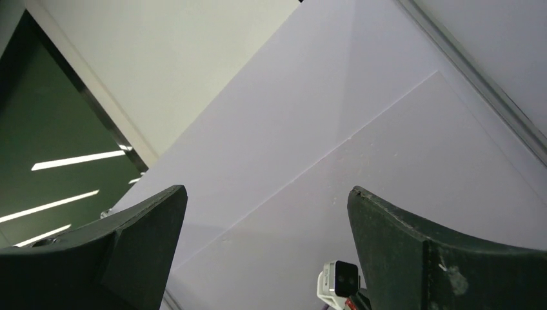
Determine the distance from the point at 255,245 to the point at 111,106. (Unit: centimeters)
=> I'd say 85.7cm.
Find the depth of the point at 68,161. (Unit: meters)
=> It's roughly 1.387m from the lens.
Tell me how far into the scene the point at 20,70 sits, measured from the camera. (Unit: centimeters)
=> That's 137.8cm.
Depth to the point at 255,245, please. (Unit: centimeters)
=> It's about 90.3cm away.
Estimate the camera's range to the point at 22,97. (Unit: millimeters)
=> It's about 1409mm away.
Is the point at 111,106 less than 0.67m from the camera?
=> no
